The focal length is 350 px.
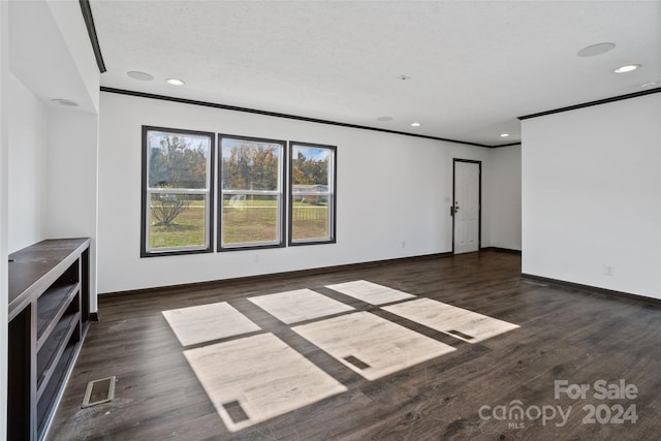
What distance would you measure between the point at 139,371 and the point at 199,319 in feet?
3.41

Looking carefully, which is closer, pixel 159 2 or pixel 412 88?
pixel 159 2

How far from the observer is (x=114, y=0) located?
2330 millimetres

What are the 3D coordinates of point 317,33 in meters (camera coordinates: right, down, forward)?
(-0.10, -1.49, 2.76)

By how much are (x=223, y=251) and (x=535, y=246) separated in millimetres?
4644

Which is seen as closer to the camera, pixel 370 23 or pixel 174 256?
pixel 370 23

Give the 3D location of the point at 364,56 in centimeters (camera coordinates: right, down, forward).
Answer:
(31, -150, 318)

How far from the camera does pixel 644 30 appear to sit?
8.81 feet

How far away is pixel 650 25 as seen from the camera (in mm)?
2604

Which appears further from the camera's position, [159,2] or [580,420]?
[159,2]

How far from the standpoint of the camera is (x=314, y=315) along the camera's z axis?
3.69 m

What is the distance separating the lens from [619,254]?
173 inches

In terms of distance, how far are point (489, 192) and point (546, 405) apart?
6848mm

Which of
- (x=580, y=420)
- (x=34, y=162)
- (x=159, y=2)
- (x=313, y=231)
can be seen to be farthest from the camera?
(x=313, y=231)

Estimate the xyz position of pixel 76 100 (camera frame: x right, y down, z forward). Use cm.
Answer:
(-219, -104, 300)

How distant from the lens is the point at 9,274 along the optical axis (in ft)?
5.94

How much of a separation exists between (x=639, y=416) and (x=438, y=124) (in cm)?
484

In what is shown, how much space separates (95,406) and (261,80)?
323 centimetres

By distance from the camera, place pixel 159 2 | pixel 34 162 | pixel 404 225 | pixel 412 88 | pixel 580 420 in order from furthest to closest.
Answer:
pixel 404 225 > pixel 412 88 > pixel 34 162 > pixel 159 2 > pixel 580 420

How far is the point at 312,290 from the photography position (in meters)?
4.66

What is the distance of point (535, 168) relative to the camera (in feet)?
17.1

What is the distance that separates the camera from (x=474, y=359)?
2.67m

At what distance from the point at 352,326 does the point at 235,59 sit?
277 centimetres
